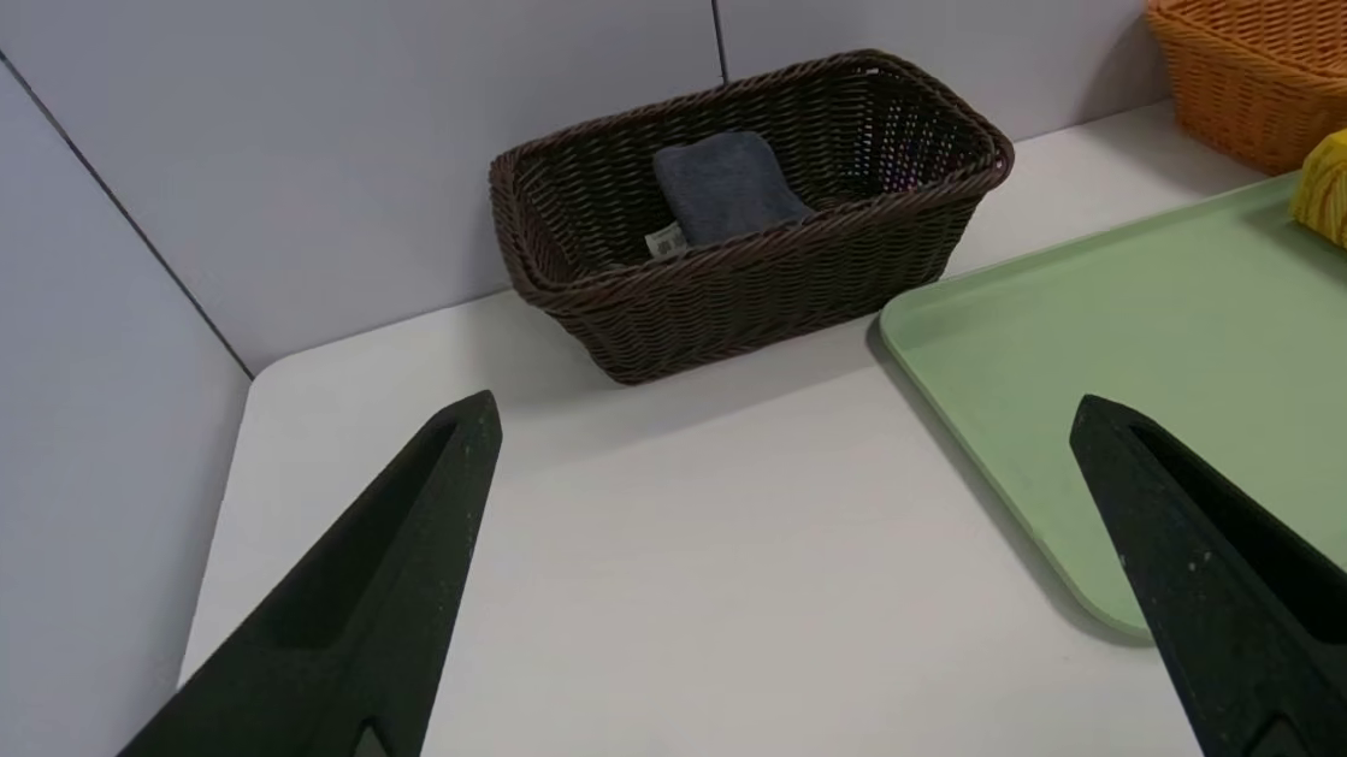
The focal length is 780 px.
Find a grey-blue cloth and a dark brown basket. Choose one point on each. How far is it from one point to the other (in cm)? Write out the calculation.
Grey-blue cloth: pixel (727, 190), depth ~ 51.5 cm
Dark brown basket: pixel (893, 158), depth ~ 55.5 cm
Gap in the image plane ~ 12.5 cm
Depth gap = 55.5 - 51.5 = 4.0 cm
Straight-line distance = sqrt(gap in the image plane**2 + depth gap**2) = sqrt(12.5**2 + 4.0**2) = 13.1 cm
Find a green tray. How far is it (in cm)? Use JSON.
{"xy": [1198, 314], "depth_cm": 45.7}
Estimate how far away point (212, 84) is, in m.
0.466
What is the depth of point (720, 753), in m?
0.328
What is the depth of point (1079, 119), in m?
0.648
